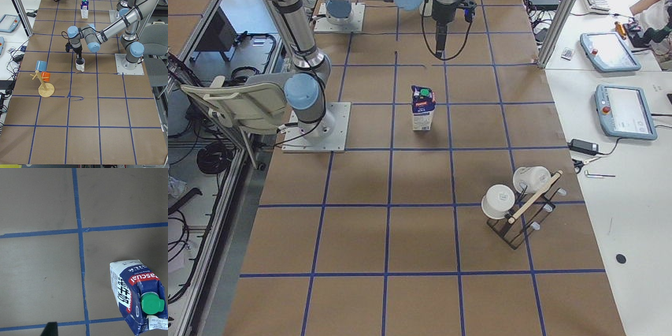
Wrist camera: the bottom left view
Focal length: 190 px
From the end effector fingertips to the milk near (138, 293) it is 5in.
